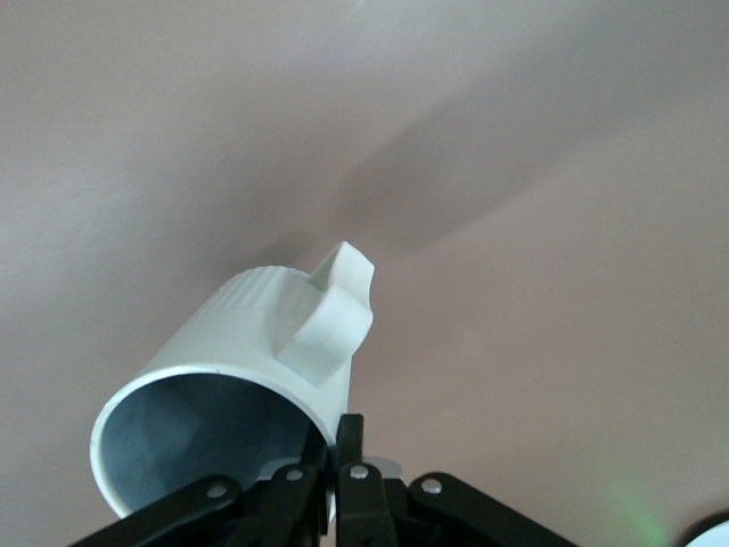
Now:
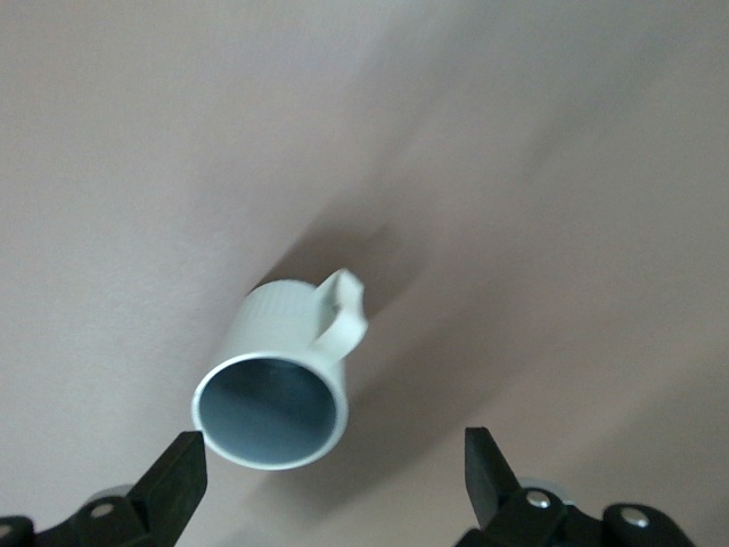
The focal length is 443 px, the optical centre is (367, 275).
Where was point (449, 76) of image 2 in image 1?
[196, 310]
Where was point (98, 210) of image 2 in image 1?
out of view
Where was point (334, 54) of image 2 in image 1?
[107, 273]
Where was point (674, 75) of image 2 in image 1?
[363, 354]
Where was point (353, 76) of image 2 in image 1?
[121, 291]
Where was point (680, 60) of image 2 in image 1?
[367, 346]
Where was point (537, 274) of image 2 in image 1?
hidden
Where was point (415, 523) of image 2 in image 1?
out of view
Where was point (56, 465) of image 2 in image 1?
out of view
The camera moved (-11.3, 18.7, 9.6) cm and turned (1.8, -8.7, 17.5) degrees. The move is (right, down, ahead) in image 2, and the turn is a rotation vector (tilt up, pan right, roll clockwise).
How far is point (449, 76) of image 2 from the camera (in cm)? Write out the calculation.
Match in image 1: (196, 310)
Lens distortion: small
Without the rotation = (196, 310) rotated by (-1.8, 8.7, -17.5) degrees = (287, 360)
Shift in y = 360 - 76 = 284 px
Pixels from centre = 360 - 275 = 85 px
Depth = (focal length · move down - pixels from centre · move ahead) / shift = (443 · 18.7 - 85 · 9.6) / 284 = (8284.1 - 816) / 284 = 7468.1 / 284 = 26.3 cm
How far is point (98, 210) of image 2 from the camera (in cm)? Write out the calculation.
Match in image 1: out of view, so can't triangulate
Depth ≈ 28.2 cm
